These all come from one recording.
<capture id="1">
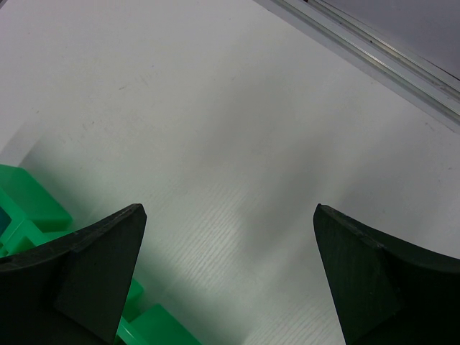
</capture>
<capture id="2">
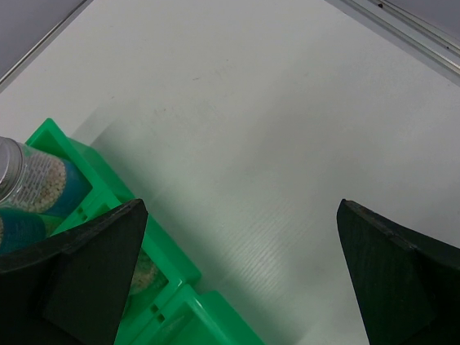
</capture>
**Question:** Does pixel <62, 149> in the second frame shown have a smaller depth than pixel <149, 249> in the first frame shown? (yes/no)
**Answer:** No.

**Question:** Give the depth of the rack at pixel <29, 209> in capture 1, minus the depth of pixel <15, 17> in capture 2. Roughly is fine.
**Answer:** -8 in.

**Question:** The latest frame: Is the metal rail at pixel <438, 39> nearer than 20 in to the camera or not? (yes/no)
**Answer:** Yes.

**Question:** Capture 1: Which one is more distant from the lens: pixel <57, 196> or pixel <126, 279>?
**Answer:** Pixel <57, 196>.

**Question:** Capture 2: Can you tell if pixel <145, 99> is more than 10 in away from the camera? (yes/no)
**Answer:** Yes.

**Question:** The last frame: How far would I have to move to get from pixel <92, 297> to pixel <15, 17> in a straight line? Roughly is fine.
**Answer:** 22 in.

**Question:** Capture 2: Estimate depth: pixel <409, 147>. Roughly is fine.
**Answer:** 12 in.

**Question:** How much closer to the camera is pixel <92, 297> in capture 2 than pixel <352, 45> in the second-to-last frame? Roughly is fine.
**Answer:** 9 in.

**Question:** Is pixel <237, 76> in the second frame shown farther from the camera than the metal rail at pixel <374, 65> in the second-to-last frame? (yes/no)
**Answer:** Yes.

